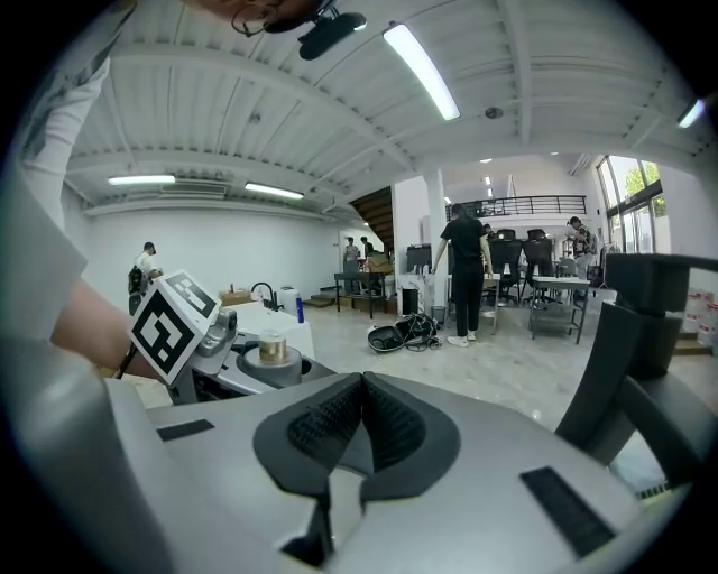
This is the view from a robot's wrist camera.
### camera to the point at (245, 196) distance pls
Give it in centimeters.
Maybe 369 centimeters.

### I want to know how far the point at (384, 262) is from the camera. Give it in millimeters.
Looks like 3861 millimeters.

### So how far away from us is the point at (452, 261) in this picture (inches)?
About 112 inches from the camera.

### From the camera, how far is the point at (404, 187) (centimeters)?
It's roughly 355 centimeters from the lens.

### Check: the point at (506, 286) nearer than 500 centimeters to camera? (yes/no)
Yes

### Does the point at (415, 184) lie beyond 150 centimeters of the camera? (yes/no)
Yes

